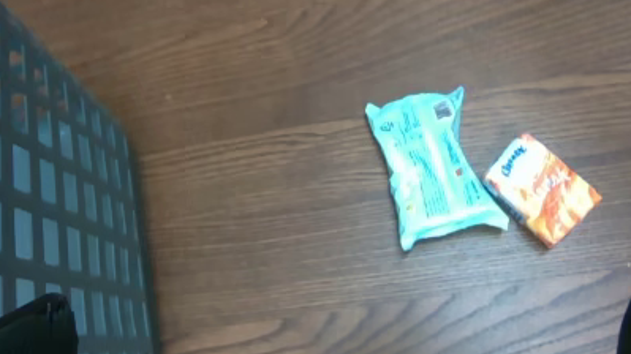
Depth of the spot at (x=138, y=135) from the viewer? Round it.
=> about 49 cm
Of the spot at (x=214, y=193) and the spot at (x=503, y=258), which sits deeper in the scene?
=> the spot at (x=214, y=193)
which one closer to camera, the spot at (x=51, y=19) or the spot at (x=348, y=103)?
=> the spot at (x=348, y=103)
